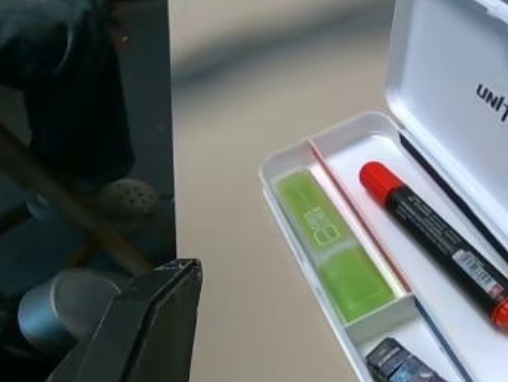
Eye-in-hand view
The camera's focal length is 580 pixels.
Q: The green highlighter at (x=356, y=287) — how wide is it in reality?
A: 0.026 m
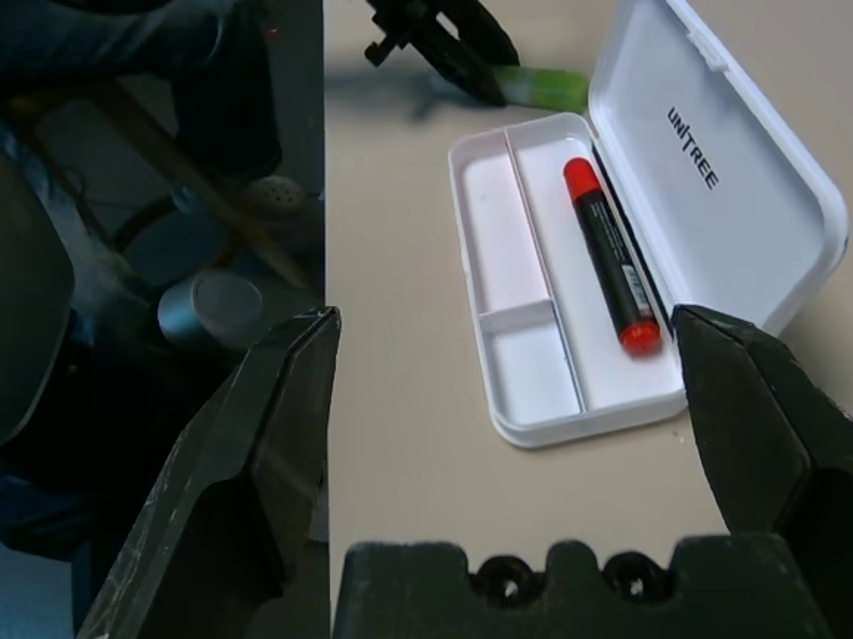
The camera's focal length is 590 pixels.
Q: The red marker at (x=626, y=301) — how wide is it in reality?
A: 0.018 m
